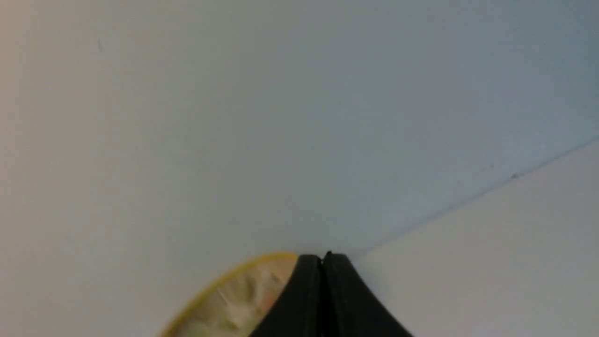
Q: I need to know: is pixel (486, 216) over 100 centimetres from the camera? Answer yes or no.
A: No.
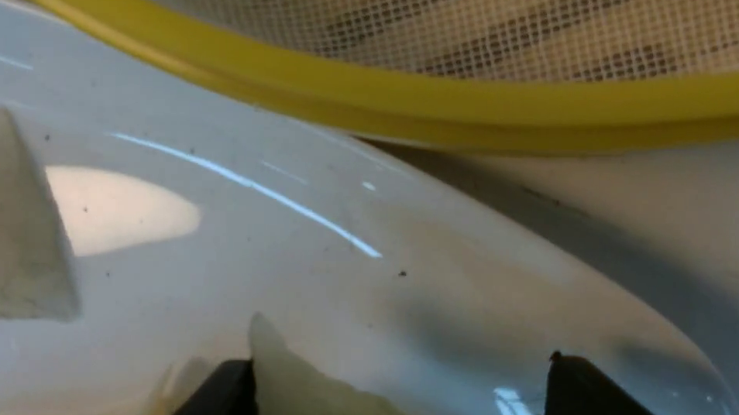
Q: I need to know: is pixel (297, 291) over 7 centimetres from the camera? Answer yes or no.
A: Yes.
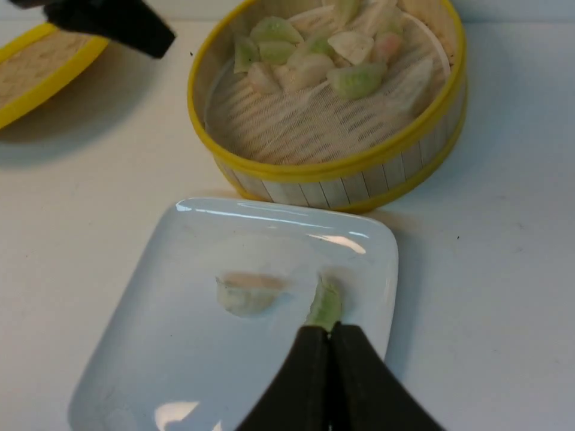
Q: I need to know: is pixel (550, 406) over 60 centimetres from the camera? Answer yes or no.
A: No.
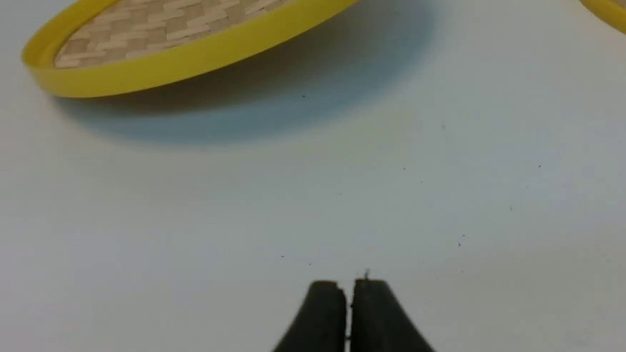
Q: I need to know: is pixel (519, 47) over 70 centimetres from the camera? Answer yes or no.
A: No.
